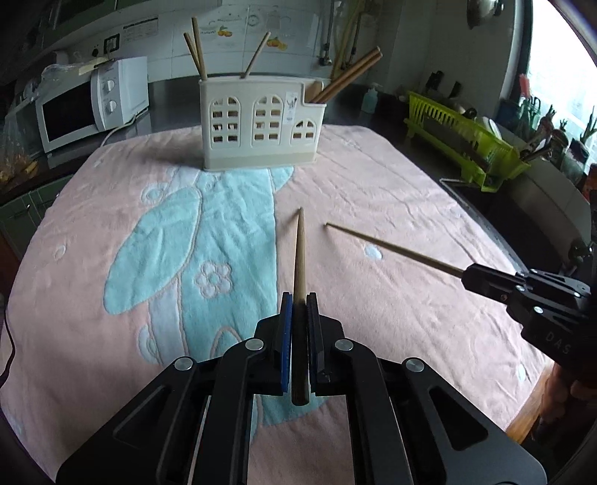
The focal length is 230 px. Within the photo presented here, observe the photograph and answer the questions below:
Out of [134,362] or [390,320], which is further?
[390,320]

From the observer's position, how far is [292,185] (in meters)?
0.325

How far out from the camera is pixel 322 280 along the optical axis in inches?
8.55

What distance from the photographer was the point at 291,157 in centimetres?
36.3

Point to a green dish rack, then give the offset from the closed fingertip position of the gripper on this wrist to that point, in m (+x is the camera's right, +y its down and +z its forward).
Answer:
(462, 145), offset (0.485, -0.323, 0.391)

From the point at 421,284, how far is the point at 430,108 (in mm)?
703

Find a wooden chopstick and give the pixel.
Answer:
(299, 253)

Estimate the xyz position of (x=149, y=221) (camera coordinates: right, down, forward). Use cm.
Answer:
(-18.5, -2.5, 23.6)

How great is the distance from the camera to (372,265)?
239 mm

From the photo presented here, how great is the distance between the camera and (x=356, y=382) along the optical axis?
0.061 metres

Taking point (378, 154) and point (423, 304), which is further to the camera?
point (378, 154)

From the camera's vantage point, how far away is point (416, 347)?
6.86 inches

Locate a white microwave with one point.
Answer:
[89, 101]

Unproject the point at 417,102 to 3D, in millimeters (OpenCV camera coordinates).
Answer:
(428, -510, 654)

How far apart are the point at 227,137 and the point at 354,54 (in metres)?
1.024

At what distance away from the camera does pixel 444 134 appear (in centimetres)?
57.6

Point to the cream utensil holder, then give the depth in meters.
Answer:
(257, 123), 0.300 meters

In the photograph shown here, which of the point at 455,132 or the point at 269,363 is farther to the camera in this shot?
the point at 455,132

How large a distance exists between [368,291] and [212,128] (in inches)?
11.54

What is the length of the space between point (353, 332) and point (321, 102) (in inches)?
12.82

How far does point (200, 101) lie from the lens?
0.832 ft
